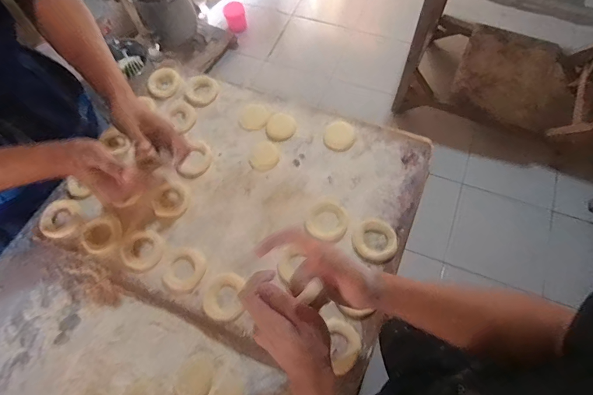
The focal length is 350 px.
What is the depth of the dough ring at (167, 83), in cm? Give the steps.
Endpoints: (147, 83), (182, 83)
True size ≈ 7.1 cm
Apparent size = 182 − 147 = 35 px
Distance from the camera = focal length × true size ÷ apparent size = 350 × 7.1 ÷ 35 = 71.0 cm
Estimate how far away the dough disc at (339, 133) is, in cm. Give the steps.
Endpoints: (323, 135), (356, 135)
True size ≈ 6.1 cm
Apparent size = 356 − 323 = 33 px
Distance from the camera = focal length × true size ÷ apparent size = 350 × 6.1 ÷ 33 = 64.7 cm
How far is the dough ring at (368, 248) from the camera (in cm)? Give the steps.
Endpoints: (351, 241), (398, 241)
True size ≈ 7.3 cm
Apparent size = 398 − 351 = 47 px
Distance from the camera = focal length × true size ÷ apparent size = 350 × 7.3 ÷ 47 = 54.4 cm
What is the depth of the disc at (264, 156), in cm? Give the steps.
Endpoints: (250, 156), (280, 156)
True size ≈ 5.4 cm
Apparent size = 280 − 250 = 30 px
Distance from the camera = focal length × true size ÷ apparent size = 350 × 5.4 ÷ 30 = 63.0 cm
